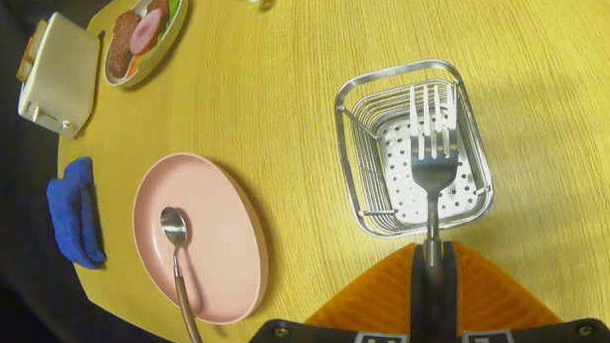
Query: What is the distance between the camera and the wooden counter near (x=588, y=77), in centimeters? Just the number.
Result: 18.2
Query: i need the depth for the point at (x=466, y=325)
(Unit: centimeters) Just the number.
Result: 7.9
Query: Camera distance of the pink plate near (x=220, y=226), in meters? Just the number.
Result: 0.331
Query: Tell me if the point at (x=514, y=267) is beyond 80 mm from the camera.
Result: Yes
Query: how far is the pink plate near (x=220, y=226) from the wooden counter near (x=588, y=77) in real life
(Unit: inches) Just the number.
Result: 15.6
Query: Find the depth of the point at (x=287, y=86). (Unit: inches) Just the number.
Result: 12.6
